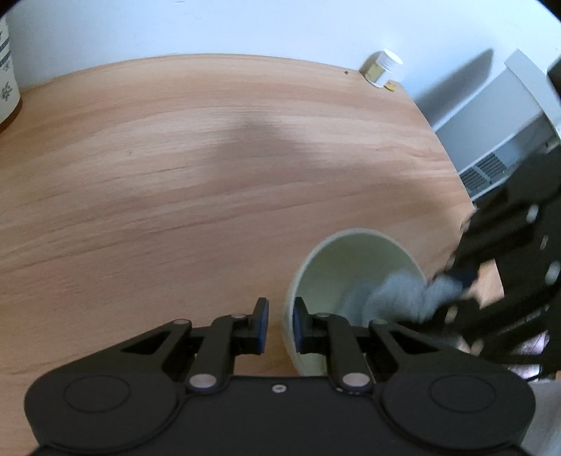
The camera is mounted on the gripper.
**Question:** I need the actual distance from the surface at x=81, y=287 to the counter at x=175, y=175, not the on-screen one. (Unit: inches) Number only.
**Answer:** 4.8

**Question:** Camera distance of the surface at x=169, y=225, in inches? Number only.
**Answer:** 7.6

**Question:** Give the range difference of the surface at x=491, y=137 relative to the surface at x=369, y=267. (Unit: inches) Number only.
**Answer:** 8.5

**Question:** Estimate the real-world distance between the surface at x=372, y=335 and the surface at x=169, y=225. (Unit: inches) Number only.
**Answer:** 6.6

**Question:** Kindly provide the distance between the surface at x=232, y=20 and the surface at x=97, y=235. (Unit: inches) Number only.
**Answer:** 11.8

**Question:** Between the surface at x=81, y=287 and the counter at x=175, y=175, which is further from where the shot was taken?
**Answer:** counter at x=175, y=175

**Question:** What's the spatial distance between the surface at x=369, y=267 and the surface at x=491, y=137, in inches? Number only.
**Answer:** 20.0

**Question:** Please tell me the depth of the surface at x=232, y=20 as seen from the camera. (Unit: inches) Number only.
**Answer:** 9.6

